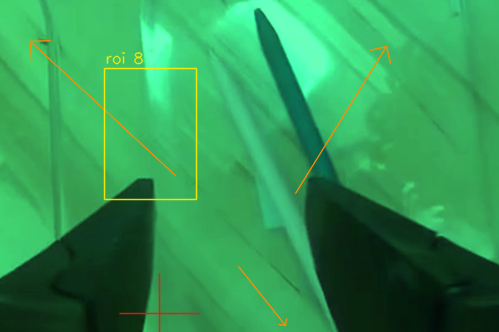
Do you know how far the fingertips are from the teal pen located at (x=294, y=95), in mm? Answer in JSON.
{"value_mm": 122}
